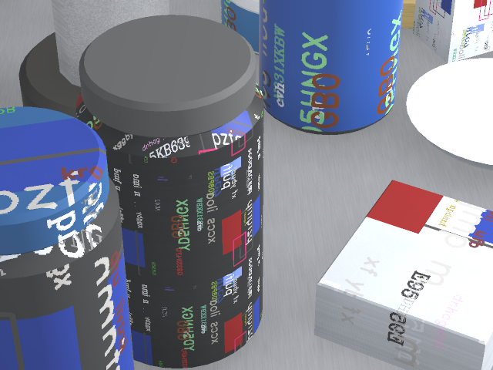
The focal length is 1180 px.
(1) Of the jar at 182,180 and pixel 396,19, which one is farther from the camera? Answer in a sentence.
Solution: The more distant is pixel 396,19.
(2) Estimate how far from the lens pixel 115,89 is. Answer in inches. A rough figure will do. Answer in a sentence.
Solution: It's roughly 16 in from the lens.
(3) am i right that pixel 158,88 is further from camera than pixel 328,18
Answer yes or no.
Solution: no
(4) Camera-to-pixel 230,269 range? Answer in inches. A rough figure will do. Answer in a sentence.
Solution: Pixel 230,269 sits about 18 in away.
